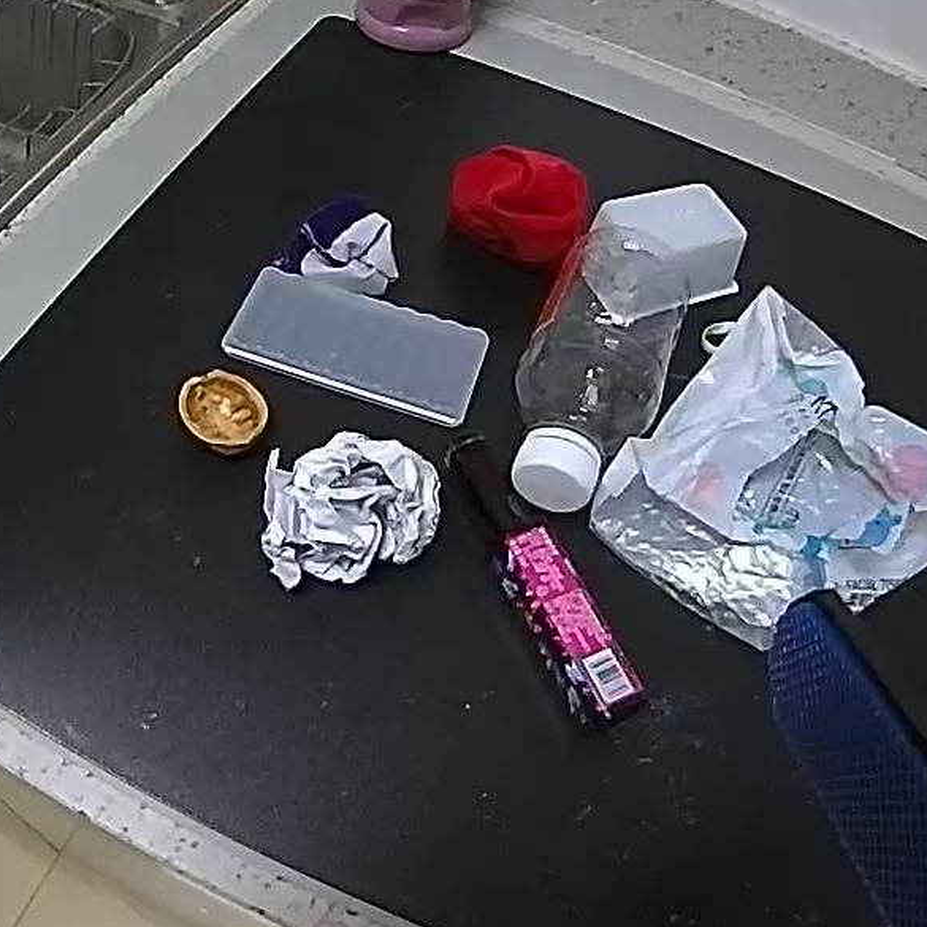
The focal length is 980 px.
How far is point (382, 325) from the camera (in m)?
0.43
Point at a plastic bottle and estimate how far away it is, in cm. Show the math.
Pixel: (591, 377)
Opposite edges: (529, 343), (659, 402)
Size in pixels = sqrt((659 - 529)^2 + (402 - 343)^2) = 143 px
True size ≈ 6.0 cm
Depth = focal length * true size / size in pixels = 980 * 6.0 / 143 = 41.1 cm
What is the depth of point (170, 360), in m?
0.42
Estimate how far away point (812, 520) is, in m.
0.35
